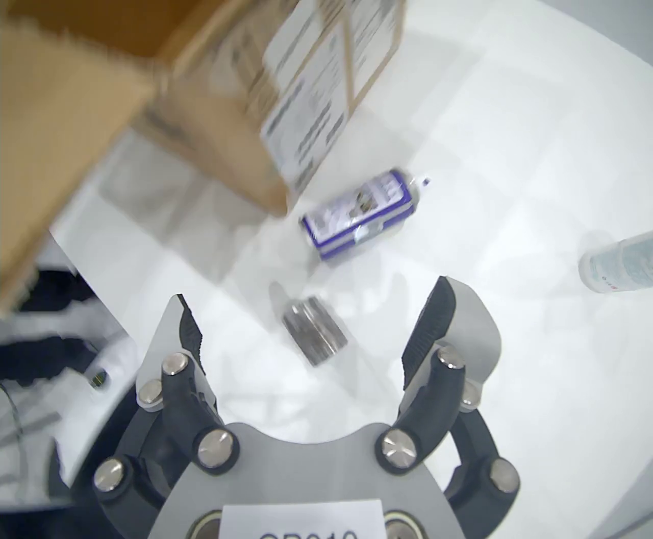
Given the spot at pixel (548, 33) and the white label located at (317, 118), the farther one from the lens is the spot at pixel (548, 33).
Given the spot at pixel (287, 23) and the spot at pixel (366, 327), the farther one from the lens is the spot at pixel (366, 327).
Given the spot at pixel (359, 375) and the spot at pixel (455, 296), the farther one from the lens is the spot at pixel (359, 375).
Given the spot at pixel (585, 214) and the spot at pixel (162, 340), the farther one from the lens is the spot at pixel (585, 214).
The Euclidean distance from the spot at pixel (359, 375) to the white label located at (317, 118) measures 22.7 centimeters.
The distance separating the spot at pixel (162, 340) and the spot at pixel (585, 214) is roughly 32.8 centimeters.
